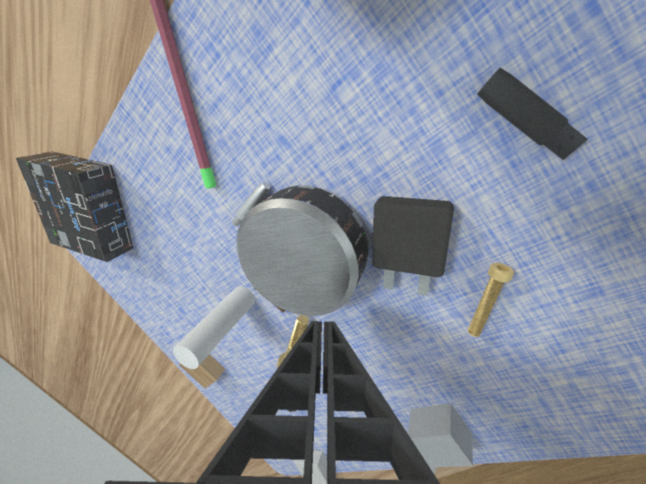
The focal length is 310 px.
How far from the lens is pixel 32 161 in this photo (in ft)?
0.833

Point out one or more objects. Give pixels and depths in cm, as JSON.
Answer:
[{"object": "charger", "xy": [411, 237], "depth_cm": 18.0}, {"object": "cylinder", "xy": [213, 328], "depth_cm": 23.1}, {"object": "bolt", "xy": [295, 335], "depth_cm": 25.6}, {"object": "can", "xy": [303, 250], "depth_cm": 18.8}, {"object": "block", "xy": [440, 436], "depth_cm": 23.0}, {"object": "plug", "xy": [252, 201], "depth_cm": 21.8}]

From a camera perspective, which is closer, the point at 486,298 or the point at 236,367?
the point at 486,298

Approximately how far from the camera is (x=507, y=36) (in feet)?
0.459

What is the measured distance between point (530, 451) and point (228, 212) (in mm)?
295

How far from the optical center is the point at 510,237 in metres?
0.177

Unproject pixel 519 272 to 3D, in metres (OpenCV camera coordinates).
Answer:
(0.115, 0.018, 0.184)

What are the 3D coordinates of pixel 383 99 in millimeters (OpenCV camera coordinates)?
(32, -77, 169)

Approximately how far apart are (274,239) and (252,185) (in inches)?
2.10

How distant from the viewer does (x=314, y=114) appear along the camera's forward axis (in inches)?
7.30

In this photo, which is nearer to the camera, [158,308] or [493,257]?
[493,257]

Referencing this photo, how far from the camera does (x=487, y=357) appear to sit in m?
0.217

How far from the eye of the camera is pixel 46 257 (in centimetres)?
37.2

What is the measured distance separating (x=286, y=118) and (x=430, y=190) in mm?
96

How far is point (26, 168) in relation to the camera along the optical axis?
0.850ft

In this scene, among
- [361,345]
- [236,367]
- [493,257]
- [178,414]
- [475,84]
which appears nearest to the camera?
[475,84]

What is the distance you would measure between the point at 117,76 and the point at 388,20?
0.191m

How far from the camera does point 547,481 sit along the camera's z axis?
1.442m
